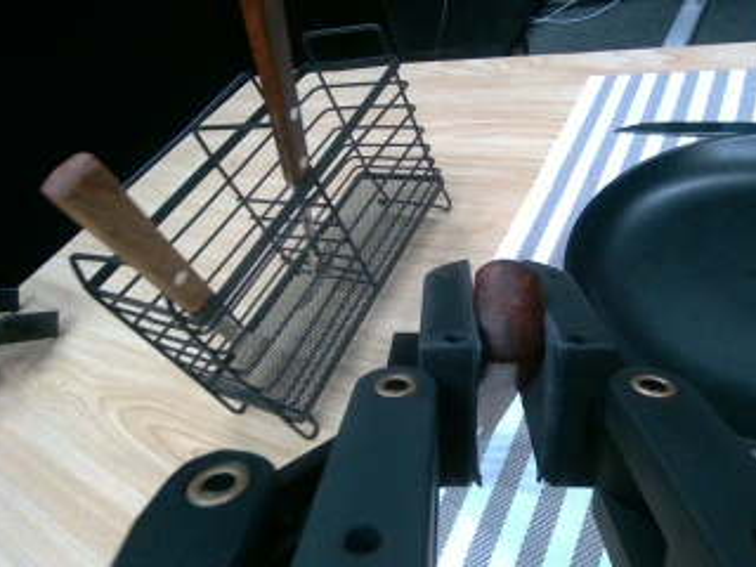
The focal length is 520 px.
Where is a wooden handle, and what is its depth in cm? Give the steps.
Pixel: (509, 310)
Endpoints: (505, 262), (518, 384)
Apparent size = sqrt((518 - 505)^2 + (384 - 262)^2) = 123 px
True size ≈ 2.2 cm
Depth = focal length * true size / apparent size = 520 * 2.2 / 123 = 9.3 cm
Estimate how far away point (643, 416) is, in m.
0.063
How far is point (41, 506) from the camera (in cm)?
33.6
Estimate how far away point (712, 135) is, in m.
0.372
